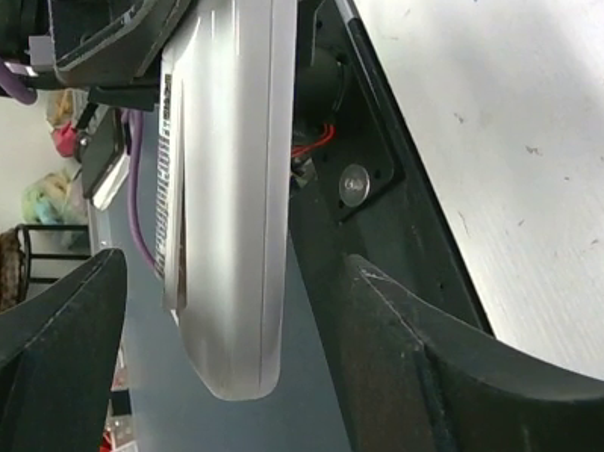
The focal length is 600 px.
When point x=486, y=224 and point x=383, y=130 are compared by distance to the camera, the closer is point x=486, y=224.
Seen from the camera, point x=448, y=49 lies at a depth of 14.8 inches.
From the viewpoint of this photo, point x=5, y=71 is 9.0 inches away.
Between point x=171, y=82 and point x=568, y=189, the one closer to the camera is point x=171, y=82.
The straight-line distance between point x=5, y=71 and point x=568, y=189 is 10.6 inches.
